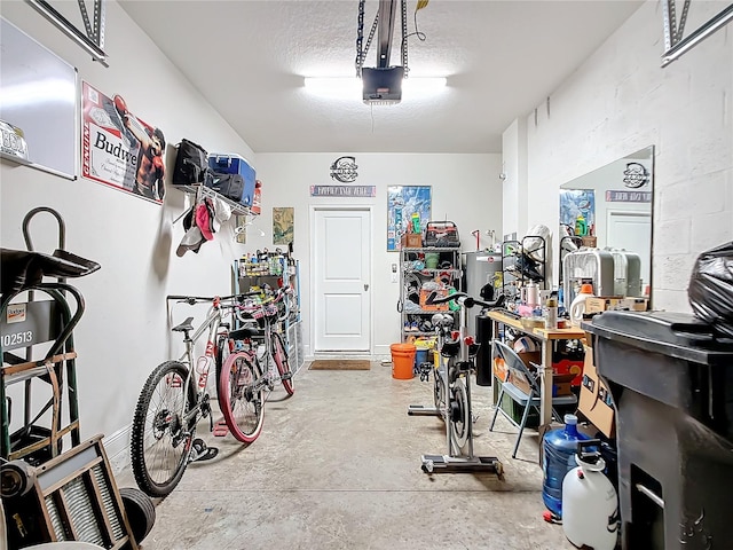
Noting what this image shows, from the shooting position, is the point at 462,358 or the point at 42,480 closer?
the point at 42,480

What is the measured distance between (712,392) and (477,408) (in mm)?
2423

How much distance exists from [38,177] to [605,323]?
2.54m

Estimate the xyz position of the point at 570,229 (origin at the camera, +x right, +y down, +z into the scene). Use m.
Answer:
(1.73, -0.38, 3.13)

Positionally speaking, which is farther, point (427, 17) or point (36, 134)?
point (427, 17)

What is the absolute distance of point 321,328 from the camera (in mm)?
5277

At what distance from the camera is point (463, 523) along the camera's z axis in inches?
70.1

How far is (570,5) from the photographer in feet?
7.38

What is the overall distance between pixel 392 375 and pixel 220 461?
2.31m

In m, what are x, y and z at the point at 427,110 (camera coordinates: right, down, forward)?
(0.62, -1.65, 3.71)

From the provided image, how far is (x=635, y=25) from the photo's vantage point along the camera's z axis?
2.35m

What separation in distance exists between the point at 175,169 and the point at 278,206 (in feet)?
7.57

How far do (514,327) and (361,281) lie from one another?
2817 millimetres

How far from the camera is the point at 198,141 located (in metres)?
3.35

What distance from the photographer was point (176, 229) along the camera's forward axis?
2939 millimetres

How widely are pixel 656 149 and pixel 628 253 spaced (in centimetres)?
65

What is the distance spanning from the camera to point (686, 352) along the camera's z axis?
108 cm

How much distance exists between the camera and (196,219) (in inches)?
115

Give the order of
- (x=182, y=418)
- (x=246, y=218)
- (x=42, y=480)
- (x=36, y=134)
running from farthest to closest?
(x=246, y=218), (x=182, y=418), (x=36, y=134), (x=42, y=480)

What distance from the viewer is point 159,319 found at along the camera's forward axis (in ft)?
8.77

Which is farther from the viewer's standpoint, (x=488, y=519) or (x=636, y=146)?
(x=636, y=146)

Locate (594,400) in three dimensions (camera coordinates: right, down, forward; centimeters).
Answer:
(120, 66, 193)

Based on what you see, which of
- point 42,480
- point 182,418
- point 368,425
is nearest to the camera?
point 42,480
